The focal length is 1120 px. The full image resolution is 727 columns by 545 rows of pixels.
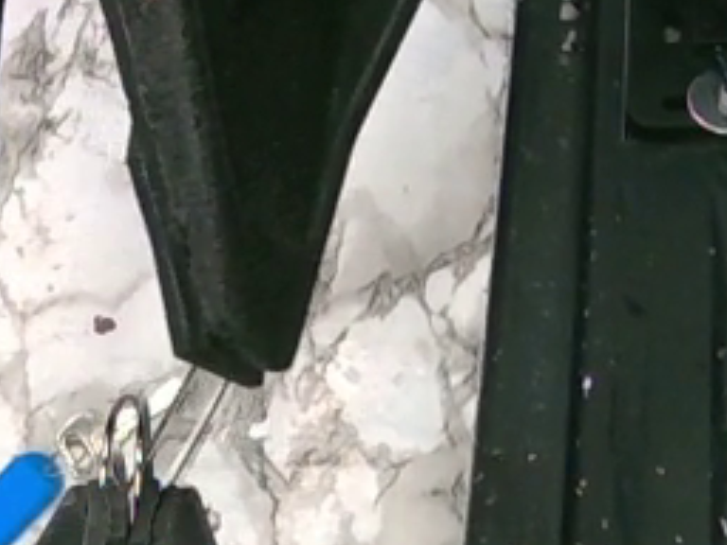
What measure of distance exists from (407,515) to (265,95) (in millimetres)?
263

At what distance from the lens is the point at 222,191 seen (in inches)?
4.33

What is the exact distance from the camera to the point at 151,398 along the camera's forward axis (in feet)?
1.289

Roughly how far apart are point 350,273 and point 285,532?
99 millimetres

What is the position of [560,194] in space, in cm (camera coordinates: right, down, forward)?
(7.0, -2.8, 42.6)

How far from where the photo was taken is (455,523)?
358 mm

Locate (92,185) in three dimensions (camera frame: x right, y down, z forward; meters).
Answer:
(-0.110, -0.035, 0.446)

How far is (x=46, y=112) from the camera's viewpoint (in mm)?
470

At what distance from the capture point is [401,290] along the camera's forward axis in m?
0.404

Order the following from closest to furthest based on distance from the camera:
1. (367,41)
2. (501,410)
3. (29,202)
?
(367,41)
(501,410)
(29,202)

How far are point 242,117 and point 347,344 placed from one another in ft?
0.932

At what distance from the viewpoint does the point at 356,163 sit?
0.434m

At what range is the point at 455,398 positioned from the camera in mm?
380

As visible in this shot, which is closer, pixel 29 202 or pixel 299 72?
pixel 299 72

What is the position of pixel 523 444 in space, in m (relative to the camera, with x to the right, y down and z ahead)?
(0.052, 0.057, 0.377)

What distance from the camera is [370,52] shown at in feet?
0.434

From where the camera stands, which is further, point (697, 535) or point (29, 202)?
point (29, 202)

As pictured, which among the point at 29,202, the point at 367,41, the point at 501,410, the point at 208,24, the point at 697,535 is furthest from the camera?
the point at 29,202

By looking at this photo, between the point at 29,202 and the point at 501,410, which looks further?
the point at 29,202

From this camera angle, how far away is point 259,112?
0.117 metres

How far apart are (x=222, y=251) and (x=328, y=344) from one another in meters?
0.288

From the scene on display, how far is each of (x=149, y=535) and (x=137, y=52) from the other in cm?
5.1

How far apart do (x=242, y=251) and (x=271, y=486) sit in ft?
0.887
